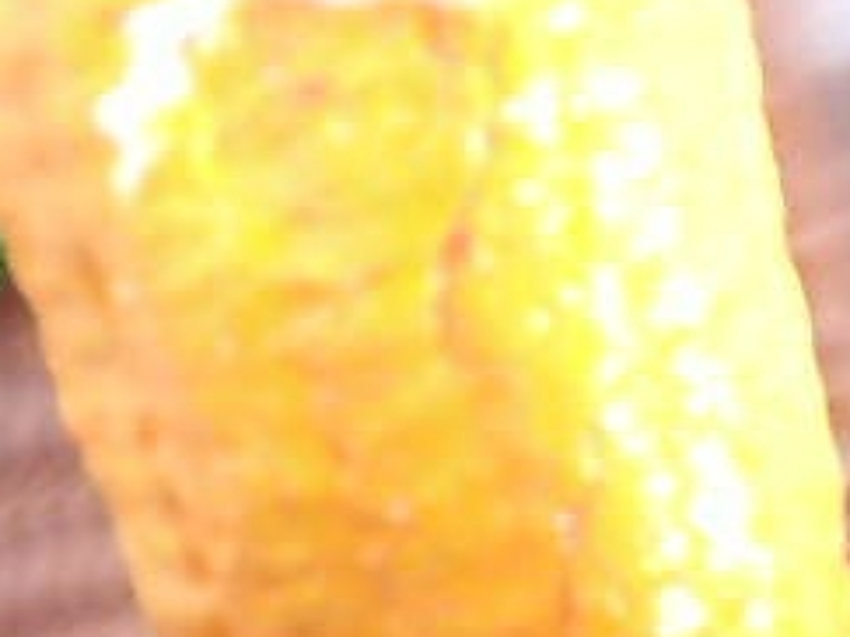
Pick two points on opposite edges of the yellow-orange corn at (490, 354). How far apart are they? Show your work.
Real size ≈ 4.1 cm
Edge pixels: (90, 455), (796, 278)
Apparent size = √((796 − 90)² + (455 − 278)²) = 728 px
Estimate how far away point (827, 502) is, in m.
0.096
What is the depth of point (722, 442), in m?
0.087
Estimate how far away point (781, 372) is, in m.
0.092
